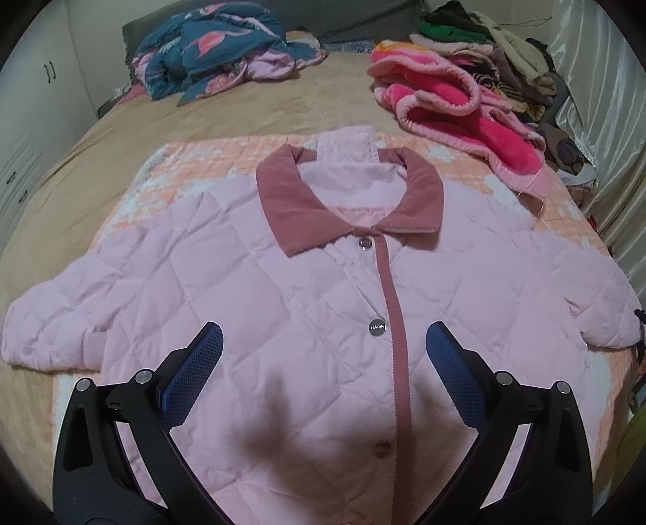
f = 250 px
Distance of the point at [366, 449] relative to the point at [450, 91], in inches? 24.2 in.
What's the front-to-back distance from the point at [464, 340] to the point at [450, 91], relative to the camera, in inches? 8.5 in.
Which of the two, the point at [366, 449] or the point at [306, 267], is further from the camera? The point at [306, 267].
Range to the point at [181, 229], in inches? 9.7 in.
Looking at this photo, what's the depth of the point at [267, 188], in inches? 10.7 in.
